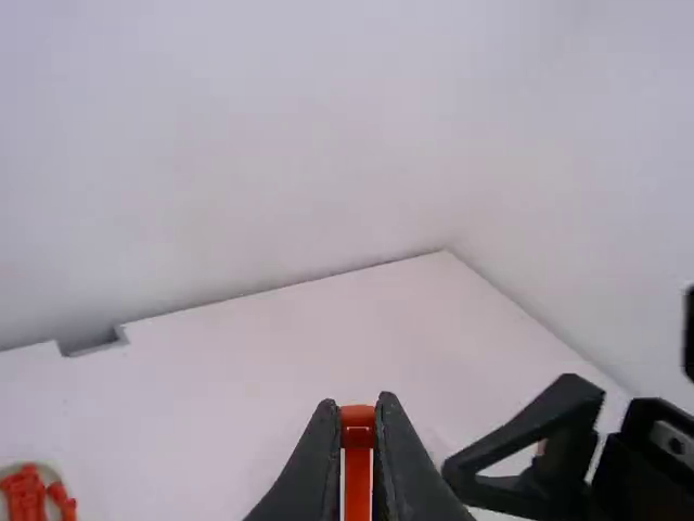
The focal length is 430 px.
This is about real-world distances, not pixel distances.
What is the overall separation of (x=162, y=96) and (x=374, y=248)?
0.506 meters

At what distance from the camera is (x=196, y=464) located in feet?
1.334

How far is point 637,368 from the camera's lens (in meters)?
0.830

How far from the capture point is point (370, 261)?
2.795ft

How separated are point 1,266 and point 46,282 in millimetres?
44

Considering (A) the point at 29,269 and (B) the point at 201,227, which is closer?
(A) the point at 29,269

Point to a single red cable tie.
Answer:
[356,432]

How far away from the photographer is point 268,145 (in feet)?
1.695

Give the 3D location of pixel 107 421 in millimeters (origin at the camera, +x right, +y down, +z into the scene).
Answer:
(-241, 152, 407)

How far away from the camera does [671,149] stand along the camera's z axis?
2.457ft

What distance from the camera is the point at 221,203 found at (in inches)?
20.53

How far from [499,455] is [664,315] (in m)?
0.821

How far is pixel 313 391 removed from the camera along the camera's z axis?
53.5cm

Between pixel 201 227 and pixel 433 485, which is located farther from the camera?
pixel 201 227

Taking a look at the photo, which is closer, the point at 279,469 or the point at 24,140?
the point at 24,140

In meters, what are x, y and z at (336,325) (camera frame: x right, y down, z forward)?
(-0.031, 0.094, 0.660)

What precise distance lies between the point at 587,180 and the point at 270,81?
67.9cm

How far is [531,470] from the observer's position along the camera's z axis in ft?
0.634
